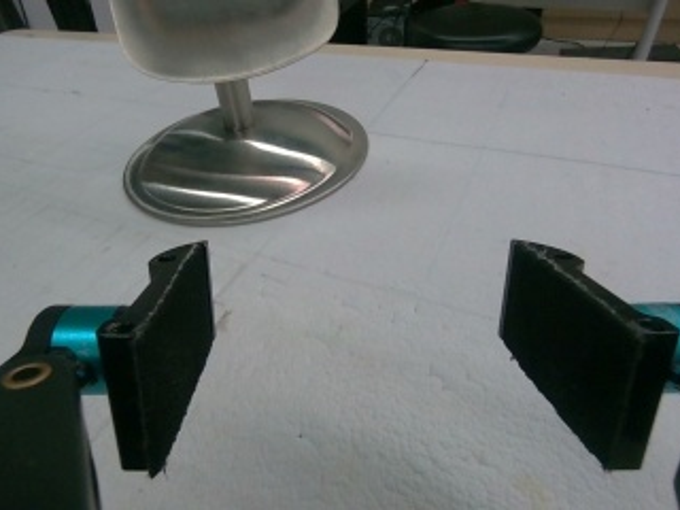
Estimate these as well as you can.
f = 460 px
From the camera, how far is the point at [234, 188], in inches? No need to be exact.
9 inches

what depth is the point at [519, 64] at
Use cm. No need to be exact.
35 centimeters

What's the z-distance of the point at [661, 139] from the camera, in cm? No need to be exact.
25 centimeters

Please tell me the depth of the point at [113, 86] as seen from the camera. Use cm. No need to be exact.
39 centimeters

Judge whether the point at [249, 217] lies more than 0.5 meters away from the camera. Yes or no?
No

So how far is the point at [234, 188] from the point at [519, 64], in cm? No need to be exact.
24 centimeters

